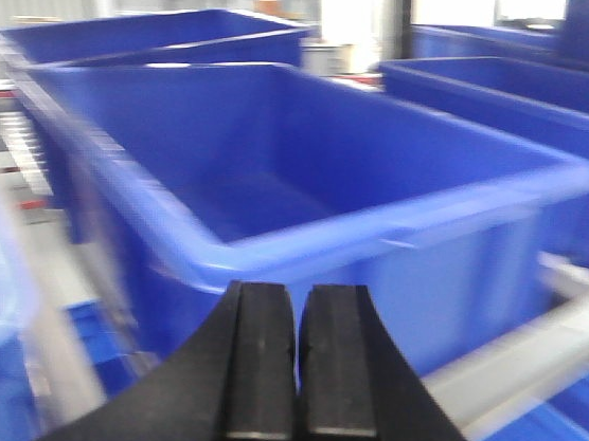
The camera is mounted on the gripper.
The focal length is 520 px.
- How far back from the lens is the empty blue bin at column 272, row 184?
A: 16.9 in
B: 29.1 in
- B: 29.1 in
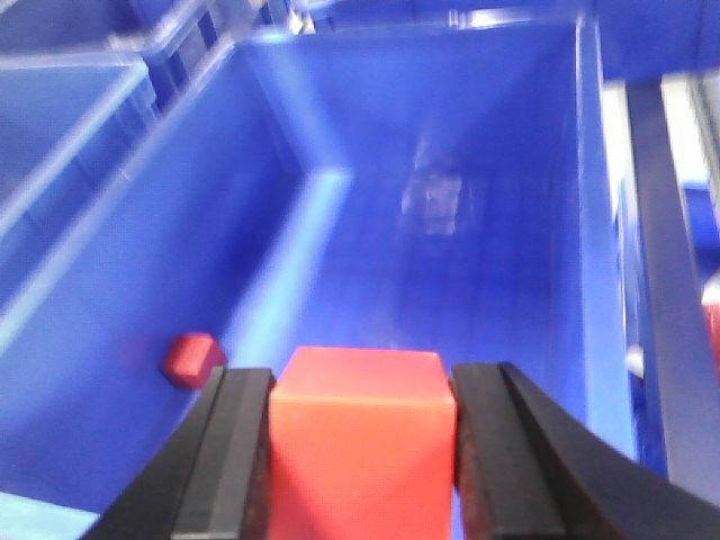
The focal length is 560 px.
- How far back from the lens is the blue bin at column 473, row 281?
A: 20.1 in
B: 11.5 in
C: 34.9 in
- A: 20.1 in
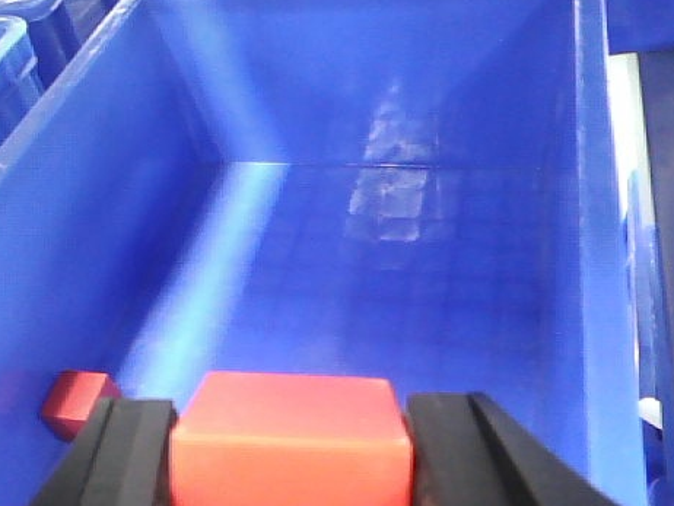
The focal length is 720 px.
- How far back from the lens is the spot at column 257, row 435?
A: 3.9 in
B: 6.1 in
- A: 3.9 in
